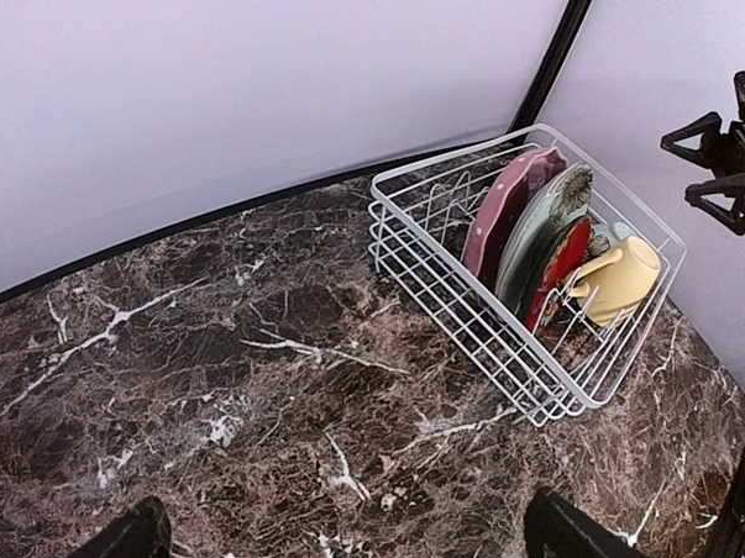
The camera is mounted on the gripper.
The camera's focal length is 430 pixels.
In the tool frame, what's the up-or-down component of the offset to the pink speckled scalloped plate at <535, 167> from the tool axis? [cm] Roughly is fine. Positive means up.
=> 5
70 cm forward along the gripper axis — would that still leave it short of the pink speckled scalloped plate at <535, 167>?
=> No.
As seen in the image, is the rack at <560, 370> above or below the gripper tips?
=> Above.
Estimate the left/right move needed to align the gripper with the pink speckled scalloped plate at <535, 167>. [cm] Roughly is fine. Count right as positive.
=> 19
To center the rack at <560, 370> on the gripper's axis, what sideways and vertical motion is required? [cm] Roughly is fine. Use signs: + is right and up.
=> 18, -9
